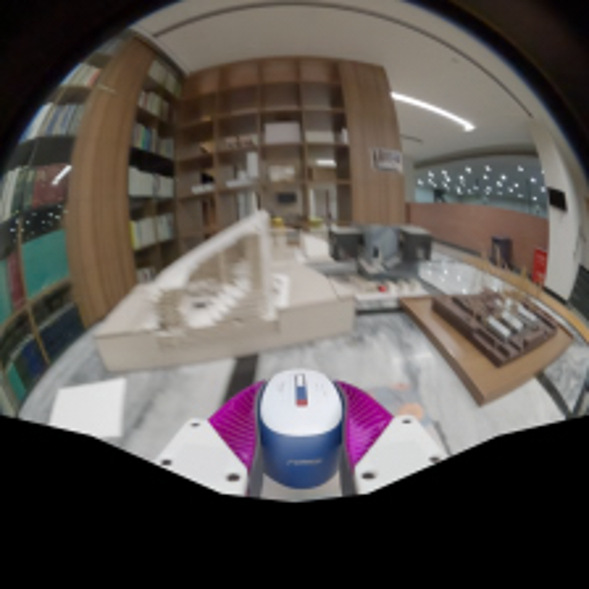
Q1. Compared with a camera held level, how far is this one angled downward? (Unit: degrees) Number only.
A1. 21

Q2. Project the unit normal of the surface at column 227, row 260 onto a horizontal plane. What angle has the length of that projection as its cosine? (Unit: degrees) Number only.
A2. 5

